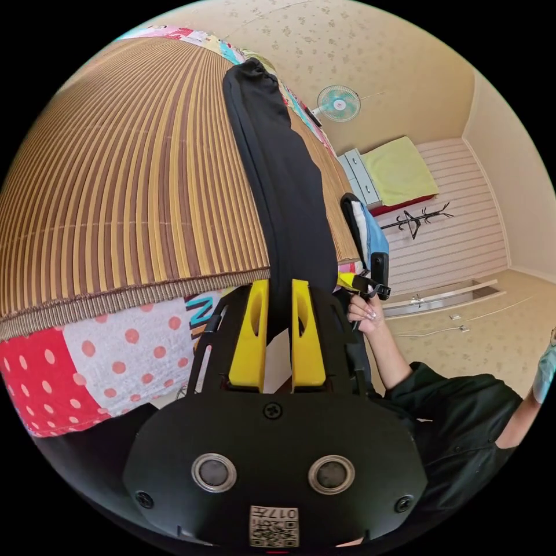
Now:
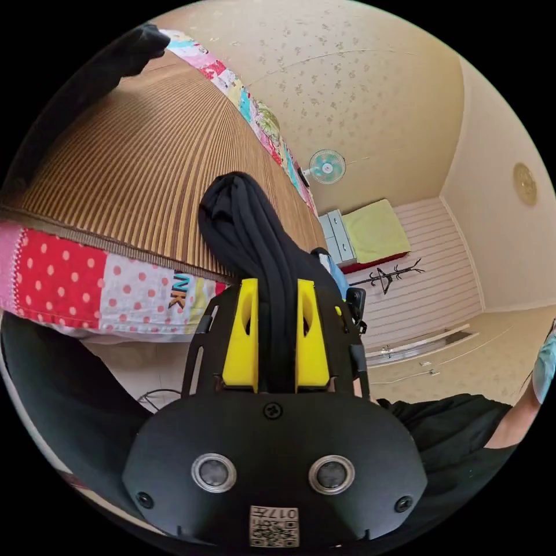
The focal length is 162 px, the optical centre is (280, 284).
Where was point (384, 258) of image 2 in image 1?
[410, 200]
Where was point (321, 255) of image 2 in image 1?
[353, 202]
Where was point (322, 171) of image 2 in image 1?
[334, 108]
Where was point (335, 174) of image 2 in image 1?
[348, 110]
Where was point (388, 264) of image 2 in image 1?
[415, 206]
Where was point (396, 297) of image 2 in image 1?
[424, 242]
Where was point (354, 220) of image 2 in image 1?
[374, 160]
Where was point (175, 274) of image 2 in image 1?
[187, 302]
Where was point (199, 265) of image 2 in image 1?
[222, 270]
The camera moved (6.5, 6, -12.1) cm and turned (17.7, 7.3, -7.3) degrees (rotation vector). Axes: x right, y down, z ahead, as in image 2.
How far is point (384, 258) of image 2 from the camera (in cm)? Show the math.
In image 1: (410, 200)
Lens distortion: too large to triangulate
Depth ~ 249.5 cm
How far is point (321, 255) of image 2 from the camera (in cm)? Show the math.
In image 1: (353, 202)
Lens distortion: too large to triangulate
Depth ~ 107.7 cm
